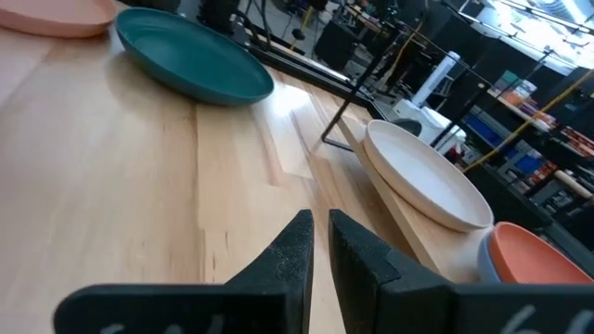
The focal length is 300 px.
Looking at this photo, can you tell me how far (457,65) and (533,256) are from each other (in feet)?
13.02

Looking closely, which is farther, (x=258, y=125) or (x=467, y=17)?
(x=467, y=17)

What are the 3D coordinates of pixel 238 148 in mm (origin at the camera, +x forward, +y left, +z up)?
(316, 59, 21)

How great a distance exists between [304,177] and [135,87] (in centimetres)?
19.9

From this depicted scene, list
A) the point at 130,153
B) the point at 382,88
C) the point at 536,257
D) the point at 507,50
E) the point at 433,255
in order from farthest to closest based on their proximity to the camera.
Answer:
the point at 382,88, the point at 507,50, the point at 536,257, the point at 433,255, the point at 130,153

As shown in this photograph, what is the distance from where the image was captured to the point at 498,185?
2042mm

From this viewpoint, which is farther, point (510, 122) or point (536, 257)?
point (510, 122)

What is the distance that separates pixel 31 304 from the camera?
13.8 centimetres

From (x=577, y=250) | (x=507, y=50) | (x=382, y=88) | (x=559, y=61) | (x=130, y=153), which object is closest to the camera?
(x=130, y=153)

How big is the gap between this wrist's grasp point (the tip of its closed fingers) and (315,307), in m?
0.14

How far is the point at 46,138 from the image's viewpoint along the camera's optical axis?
0.21m

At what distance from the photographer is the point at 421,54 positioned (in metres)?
3.73

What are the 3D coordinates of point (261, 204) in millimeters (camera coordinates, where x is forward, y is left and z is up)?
(270, 30, -32)

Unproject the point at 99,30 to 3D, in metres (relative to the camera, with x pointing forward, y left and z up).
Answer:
(0.328, 0.215, 0.153)

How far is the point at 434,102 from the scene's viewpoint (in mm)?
3851

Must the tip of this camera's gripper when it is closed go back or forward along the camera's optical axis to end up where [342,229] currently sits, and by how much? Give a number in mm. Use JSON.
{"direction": "back", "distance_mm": 21}

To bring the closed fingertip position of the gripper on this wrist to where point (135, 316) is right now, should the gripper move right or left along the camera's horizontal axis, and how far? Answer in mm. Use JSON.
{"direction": "left", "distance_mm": 29}

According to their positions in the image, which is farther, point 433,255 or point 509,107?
point 509,107

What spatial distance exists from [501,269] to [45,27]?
17.48 inches

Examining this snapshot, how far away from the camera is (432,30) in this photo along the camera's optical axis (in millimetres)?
3738

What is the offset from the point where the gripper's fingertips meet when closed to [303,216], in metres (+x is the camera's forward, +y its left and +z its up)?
(-0.011, 0.008, 0.003)

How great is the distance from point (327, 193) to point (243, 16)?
0.39 meters

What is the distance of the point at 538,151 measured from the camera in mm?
2323

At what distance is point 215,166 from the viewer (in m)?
0.28

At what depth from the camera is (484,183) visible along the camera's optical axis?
2095 mm

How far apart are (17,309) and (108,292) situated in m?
0.15

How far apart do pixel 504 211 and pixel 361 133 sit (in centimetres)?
211.3
